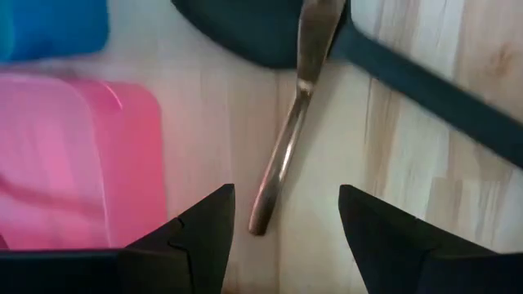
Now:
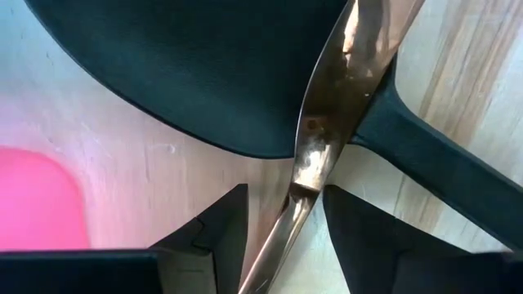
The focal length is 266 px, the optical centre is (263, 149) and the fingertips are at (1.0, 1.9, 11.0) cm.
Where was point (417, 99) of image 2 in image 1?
[370, 27]
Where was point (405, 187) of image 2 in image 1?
[372, 88]
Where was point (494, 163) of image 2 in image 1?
[432, 61]
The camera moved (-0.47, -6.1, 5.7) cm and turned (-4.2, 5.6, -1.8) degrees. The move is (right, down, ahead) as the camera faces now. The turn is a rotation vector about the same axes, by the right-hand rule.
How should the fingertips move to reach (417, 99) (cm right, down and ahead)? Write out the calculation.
Match in image 1: (370, 27)
Lens distortion: small
Without the rotation = (370, 27) rotated by (4.2, -5.6, 1.8) degrees = (348, 10)
Shift in y = 10 − 99 = -89 px
Pixels from centre = 10 − 149 = -139 px
Depth = (focal length × move down − pixels from centre × move ahead) ÷ shift = (266 × (-6.1) − (-139) × 5.7) ÷ (-89) = (-1622.6 − (-792.3)) ÷ (-89) = -830.3 ÷ (-89) = 9.3 cm
Right of the camera = (x − centre x) × depth ÷ focal length = (417 − 263) × 9.3 ÷ 266 = 5.4 cm
Down from the camera = (y − centre y) × depth ÷ focal length = (99 − 149) × 9.3 ÷ 266 = -1.7 cm
Offset = (right, down, depth) − fingertips = (5.4, -1.7, 9.3) − (1.0, 1.9, 11.0) = (4.4, -3.6, -1.7) cm
Between the fingers? no
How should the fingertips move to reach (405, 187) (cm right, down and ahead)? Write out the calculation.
Match in image 1: (372, 88)
Lens distortion: small
Without the rotation = (372, 88) rotated by (4.2, -5.6, 1.8) degrees = (347, 73)
Shift in y = 73 − 187 = -114 px
Pixels from centre = 73 − 149 = -76 px
Depth = (focal length × move down − pixels from centre × move ahead) ÷ shift = (266 × (-6.1) − (-76) × 5.7) ÷ (-114) = (-1622.6 − (-433.2)) ÷ (-114) = -1189.4 ÷ (-114) = 10.4 cm
Right of the camera = (x − centre x) × depth ÷ focal length = (405 − 263) × 10.4 ÷ 266 = 5.6 cm
Down from the camera = (y − centre y) × depth ÷ focal length = (187 − 149) × 10.4 ÷ 266 = 1.5 cm
Offset = (right, down, depth) − fingertips = (5.6, 1.5, 10.4) − (1.0, 1.9, 11.0) = (4.6, -0.4, -0.6) cm
Between the fingers? maybe
